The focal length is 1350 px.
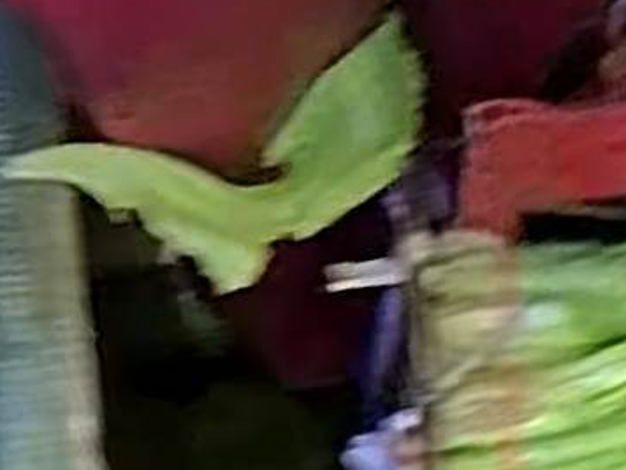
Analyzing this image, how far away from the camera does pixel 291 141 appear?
0.548 meters

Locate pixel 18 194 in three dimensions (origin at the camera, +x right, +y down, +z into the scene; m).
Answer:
(-0.104, -0.014, 0.485)

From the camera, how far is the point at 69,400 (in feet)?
1.516

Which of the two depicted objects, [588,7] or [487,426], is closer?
[588,7]

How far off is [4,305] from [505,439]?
12.76 inches

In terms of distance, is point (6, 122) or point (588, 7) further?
point (588, 7)

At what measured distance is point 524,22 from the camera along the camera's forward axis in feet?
1.837

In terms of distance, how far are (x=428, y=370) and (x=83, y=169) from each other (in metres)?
0.293

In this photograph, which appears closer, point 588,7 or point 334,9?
point 334,9

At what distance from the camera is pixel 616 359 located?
710 millimetres

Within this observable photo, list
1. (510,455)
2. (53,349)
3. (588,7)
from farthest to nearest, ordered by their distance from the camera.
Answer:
(510,455) → (588,7) → (53,349)

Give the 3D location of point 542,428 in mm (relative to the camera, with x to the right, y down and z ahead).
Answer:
(122, 103, 709)

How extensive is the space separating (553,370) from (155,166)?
30.8cm

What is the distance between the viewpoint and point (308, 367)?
1111mm

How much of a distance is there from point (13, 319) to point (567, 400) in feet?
1.122

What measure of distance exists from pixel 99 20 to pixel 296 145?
6.26 inches

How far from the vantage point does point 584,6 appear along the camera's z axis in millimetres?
561

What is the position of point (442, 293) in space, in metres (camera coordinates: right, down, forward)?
(0.070, 0.032, 0.731)

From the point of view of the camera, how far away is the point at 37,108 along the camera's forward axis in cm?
49.3

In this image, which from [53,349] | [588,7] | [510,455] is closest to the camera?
[53,349]

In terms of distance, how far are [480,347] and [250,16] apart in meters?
0.322

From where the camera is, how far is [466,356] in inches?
28.40

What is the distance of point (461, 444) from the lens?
2.329 ft
